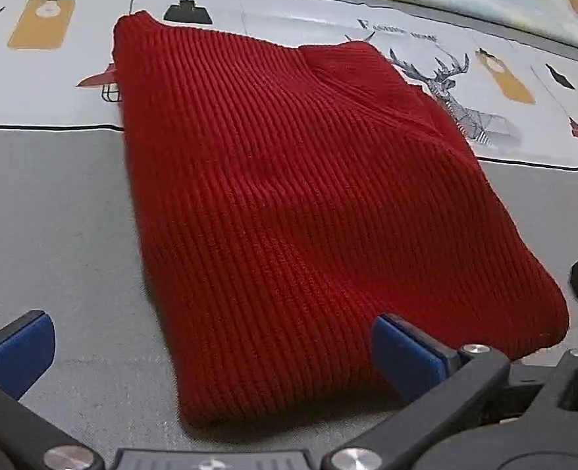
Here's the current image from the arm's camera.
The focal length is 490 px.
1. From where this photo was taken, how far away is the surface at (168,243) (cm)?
Depth: 27.9 cm.
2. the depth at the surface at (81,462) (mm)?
The camera is 59 mm from the surface at (81,462).
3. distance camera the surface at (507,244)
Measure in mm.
315 mm.
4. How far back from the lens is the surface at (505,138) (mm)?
549 mm.
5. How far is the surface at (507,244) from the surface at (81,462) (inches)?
Around 12.3 in.
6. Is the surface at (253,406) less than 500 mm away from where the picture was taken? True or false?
True.
